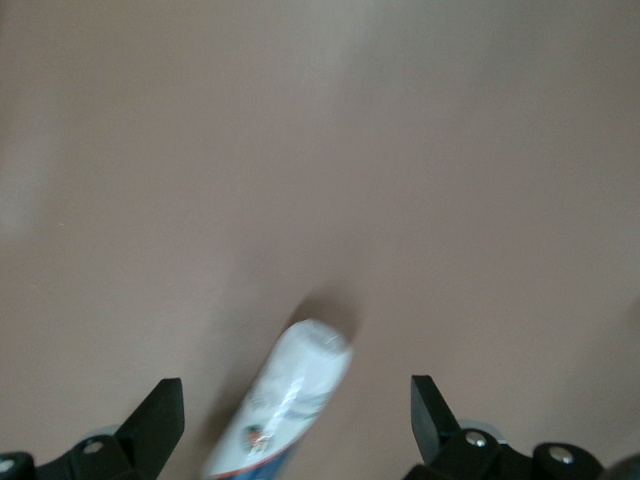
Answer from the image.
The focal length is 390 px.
What's the as-the-crow-flies distance from the spot at (492, 235) to the can at (285, 410)? Use cm.
29.3 cm
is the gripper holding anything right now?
no, its jaws are open and there's nothing clamped between them.
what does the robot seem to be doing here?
it looks like it's lining up its open gripper with a white and blue cylindrical item, maybe to pick it up.
Depth to the can at (285, 410), please. Use cm.
40.5 cm
Depth estimate for the spot at (82, 74), please. Use cm.
38.0 cm
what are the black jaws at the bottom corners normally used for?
they're used for gripping and picking things up.
